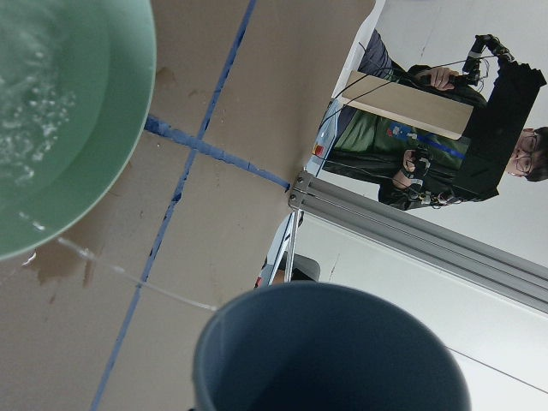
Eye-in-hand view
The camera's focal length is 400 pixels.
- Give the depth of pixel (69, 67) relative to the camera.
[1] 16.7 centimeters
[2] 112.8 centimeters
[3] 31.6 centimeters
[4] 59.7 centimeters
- [1] 16.7 centimeters
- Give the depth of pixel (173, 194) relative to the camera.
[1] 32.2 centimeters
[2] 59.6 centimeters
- [1] 32.2 centimeters
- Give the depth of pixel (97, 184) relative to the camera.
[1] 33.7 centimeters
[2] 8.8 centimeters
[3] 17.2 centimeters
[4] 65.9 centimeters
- [3] 17.2 centimeters
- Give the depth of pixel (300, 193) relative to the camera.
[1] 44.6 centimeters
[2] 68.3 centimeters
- [2] 68.3 centimeters
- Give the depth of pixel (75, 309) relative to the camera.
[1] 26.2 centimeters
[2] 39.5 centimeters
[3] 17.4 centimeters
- [1] 26.2 centimeters
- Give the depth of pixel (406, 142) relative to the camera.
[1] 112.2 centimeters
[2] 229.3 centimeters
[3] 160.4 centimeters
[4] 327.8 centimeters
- [3] 160.4 centimeters
